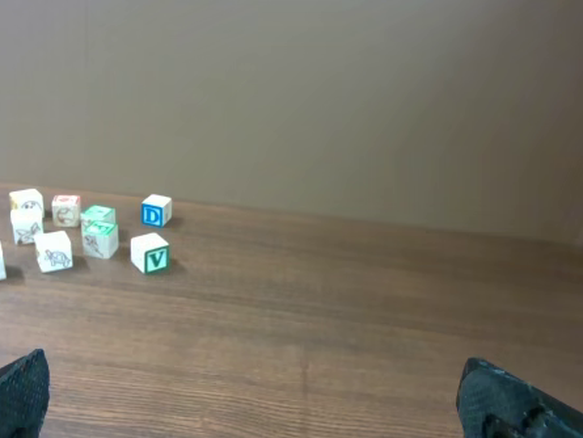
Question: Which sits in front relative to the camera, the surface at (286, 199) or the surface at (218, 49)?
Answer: the surface at (218, 49)

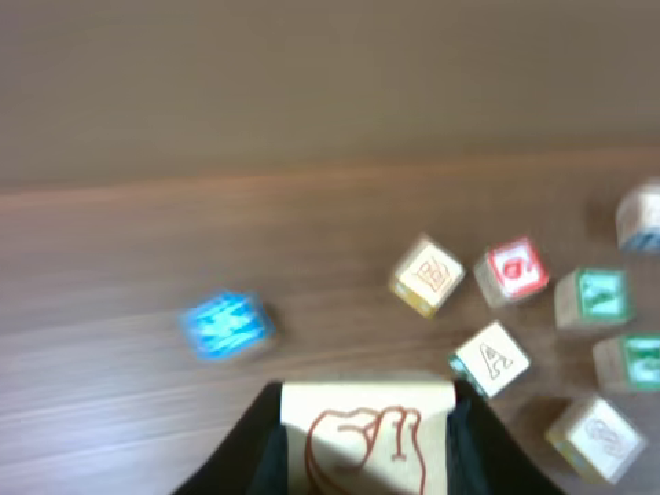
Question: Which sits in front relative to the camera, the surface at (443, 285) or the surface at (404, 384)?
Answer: the surface at (404, 384)

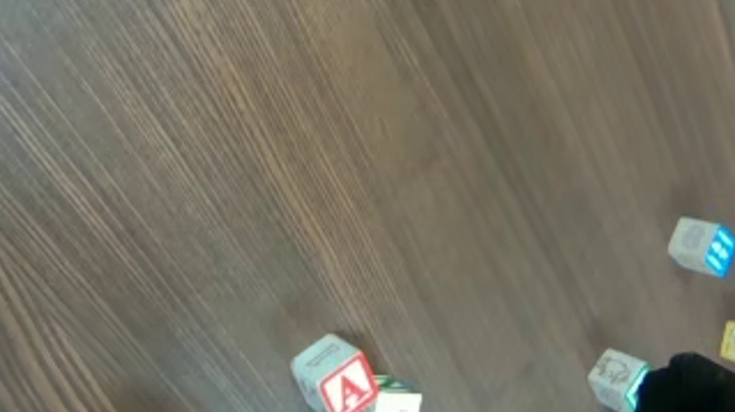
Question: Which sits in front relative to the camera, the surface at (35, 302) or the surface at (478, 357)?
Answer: the surface at (35, 302)

